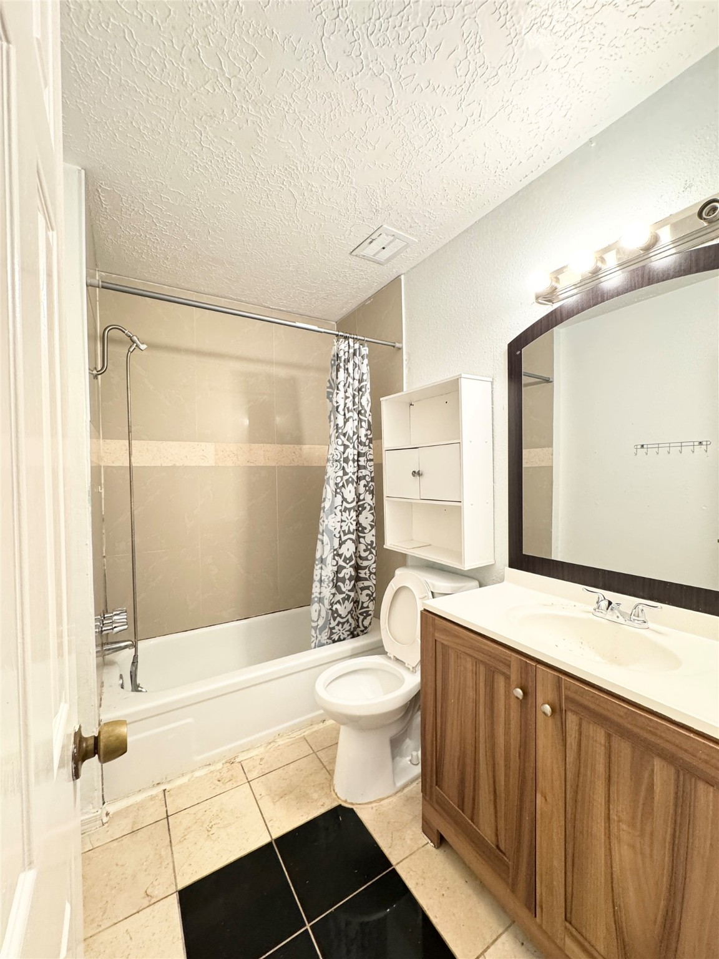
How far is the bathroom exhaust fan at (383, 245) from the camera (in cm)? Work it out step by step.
Edge pixels: (350, 253), (417, 241)
Actual size ≈ 34.1 cm
Size in pixels = √((417 − 350)² + (253 − 241)²) = 68 px
Focal length ≈ 390 px
Distance = focal length × actual size / size in pixels = 390 × 34.1 / 68 = 195.6 cm
